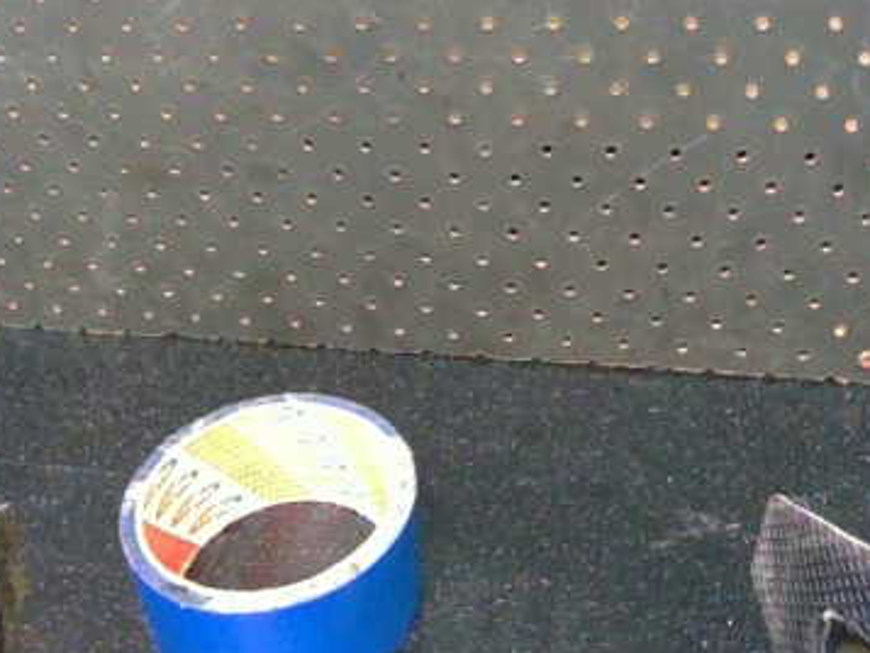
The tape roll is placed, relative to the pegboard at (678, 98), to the left in this shot.
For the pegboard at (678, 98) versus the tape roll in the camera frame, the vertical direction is up.
